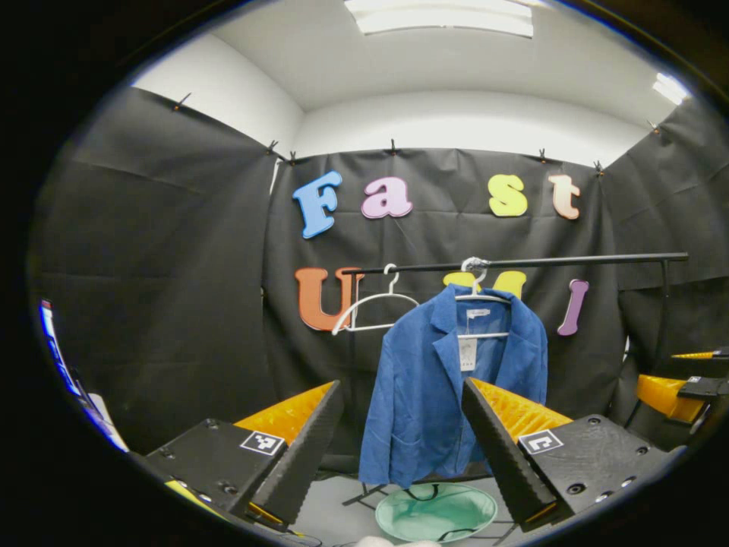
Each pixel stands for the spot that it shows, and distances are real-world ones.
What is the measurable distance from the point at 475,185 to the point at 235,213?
1028mm

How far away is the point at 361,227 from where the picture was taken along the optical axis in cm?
100.2

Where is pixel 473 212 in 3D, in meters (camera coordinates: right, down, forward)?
(0.438, -0.290, 0.893)

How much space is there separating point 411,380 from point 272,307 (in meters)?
0.770

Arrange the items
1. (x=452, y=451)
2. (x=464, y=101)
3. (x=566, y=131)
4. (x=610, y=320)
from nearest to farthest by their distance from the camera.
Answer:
(x=452, y=451)
(x=610, y=320)
(x=566, y=131)
(x=464, y=101)

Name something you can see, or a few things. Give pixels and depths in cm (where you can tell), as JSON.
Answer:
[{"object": "empty white hanger", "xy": [374, 308]}, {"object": "black rail", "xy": [528, 263], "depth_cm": 38.0}, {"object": "blue jacket", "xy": [444, 387], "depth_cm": 41.9}, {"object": "pale green hamper", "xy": [435, 513]}]

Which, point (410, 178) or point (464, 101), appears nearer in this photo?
point (410, 178)

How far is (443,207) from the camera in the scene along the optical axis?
0.927 m

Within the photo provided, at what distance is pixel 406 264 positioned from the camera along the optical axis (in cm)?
94.1

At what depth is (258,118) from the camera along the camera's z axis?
1.312 meters

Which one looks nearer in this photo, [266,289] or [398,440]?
[398,440]

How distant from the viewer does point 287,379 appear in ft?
3.201

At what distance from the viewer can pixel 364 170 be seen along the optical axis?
1038 mm

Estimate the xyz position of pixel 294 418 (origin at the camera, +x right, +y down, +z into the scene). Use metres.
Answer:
(-0.040, 0.083, 0.100)

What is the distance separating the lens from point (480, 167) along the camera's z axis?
2.980 feet

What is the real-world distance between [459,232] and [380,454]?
2.932 feet

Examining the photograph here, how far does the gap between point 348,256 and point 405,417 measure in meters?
0.727

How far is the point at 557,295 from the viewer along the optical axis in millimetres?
728
